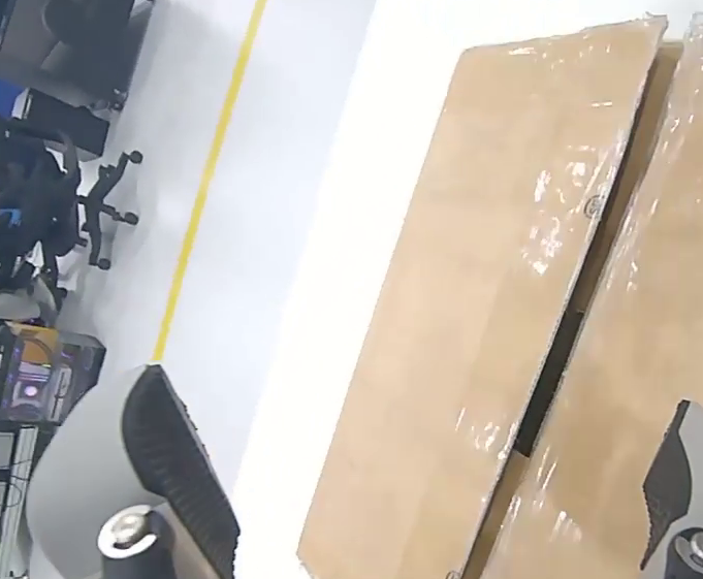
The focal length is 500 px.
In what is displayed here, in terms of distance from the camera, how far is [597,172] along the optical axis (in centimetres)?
21.0

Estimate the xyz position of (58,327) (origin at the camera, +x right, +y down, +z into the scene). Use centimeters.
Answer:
(-183.4, 24.9, 334.7)

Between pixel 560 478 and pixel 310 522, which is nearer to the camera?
pixel 560 478

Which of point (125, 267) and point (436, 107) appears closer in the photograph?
point (436, 107)

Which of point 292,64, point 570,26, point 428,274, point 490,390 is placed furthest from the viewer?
point 292,64

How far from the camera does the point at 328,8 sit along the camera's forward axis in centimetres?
196.1

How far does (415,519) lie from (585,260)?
5.76 inches

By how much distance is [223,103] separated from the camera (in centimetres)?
239.0

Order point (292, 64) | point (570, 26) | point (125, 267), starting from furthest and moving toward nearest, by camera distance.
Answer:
point (125, 267)
point (292, 64)
point (570, 26)

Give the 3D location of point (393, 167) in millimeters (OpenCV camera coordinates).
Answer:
(46, -127, 549)

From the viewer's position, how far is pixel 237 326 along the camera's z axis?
1.87m

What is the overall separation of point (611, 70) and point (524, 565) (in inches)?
8.57

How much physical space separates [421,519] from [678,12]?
0.41m

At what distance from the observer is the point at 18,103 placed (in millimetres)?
3315

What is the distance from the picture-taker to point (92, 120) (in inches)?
134.46

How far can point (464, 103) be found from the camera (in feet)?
0.92

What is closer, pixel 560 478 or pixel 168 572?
pixel 168 572

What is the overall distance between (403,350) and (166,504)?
0.621ft

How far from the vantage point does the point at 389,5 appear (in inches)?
24.50

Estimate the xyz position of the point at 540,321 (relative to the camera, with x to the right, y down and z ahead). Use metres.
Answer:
(0.082, 0.013, 0.208)

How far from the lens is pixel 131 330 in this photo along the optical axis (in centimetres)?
253.7

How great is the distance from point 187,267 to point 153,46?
168.4 centimetres

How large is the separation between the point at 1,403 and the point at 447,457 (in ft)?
9.63
